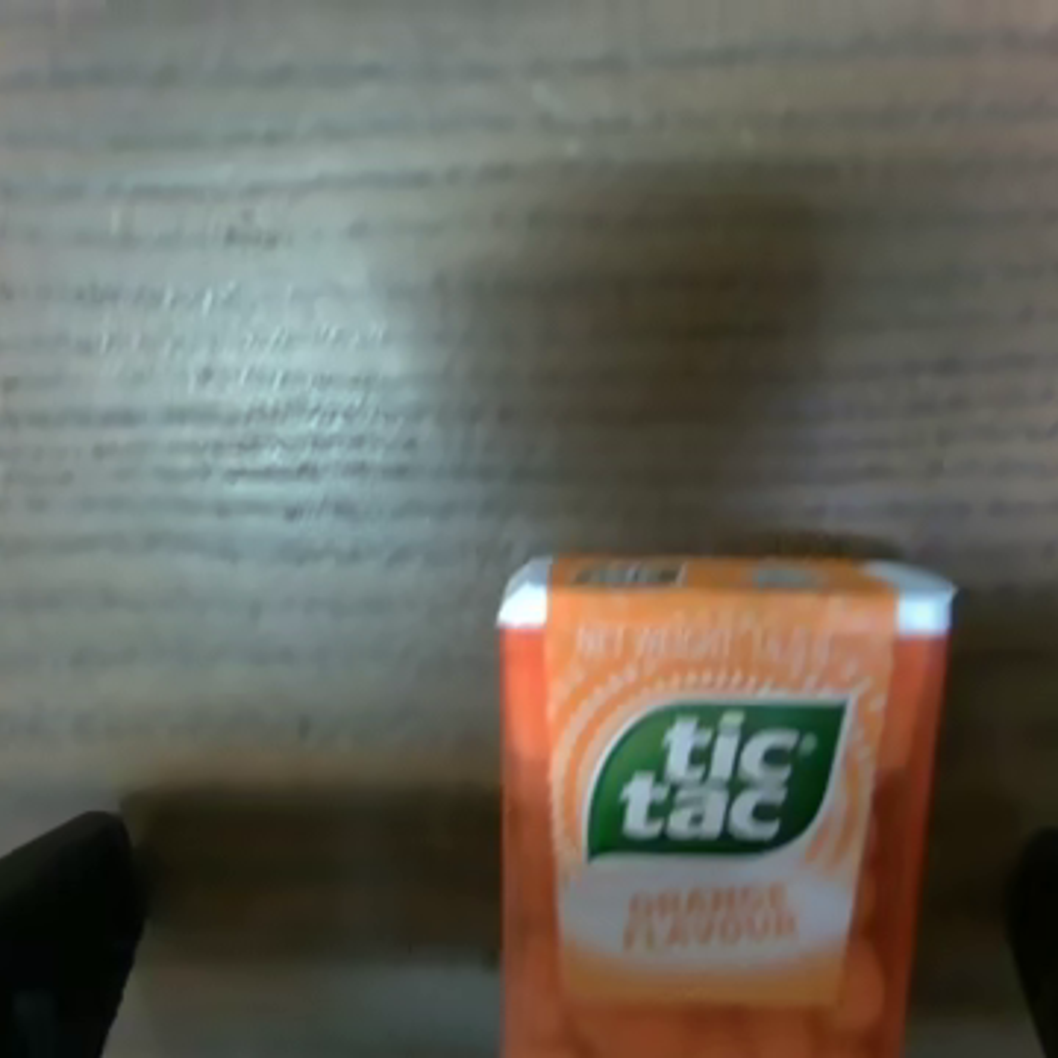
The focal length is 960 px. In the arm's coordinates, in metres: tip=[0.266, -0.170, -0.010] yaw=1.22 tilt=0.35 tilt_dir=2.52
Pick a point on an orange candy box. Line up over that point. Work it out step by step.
Orange candy box: at (721, 809)
Spot straight below the gripper: (558, 884)
Gap right in the picture ≈ 0.012 m
Gap up in the picture ≈ 0.017 m
Picture right, in the arm's axes = (cos(yaw), sin(yaw)) = (cos(1.22), sin(1.22)) = (0.344, 0.939)
Picture up, in the arm's axes = (-sin(yaw), cos(yaw)) = (-0.939, 0.344)
Move = gap right × picture right + gap up × picture up = 0.012 × (0.344, 0.939) + 0.017 × (-0.939, 0.344) = (-0.012, 0.017) m
Goal = tip + move = (0.266, -0.170) + (-0.012, 0.017) = (0.254, -0.153) m
Length of the move = √((-0.012)² + 0.017²) = 0.021 m
Lined up before moving (within 0.02 m)? 0.021 ≥ 0.02, so no
